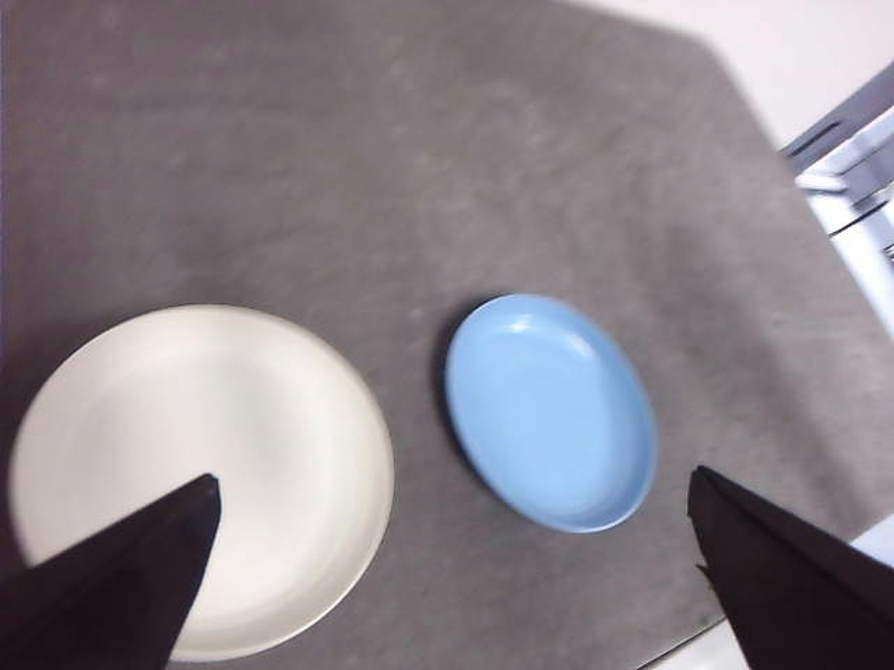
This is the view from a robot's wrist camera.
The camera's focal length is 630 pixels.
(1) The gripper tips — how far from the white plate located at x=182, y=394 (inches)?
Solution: around 12.5 inches
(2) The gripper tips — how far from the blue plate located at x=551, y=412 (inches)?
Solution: around 16.2 inches
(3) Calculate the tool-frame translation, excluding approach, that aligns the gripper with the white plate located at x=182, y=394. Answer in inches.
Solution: 6.7 inches to the left; 3.9 inches down
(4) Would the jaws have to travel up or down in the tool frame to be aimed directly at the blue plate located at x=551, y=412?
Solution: down
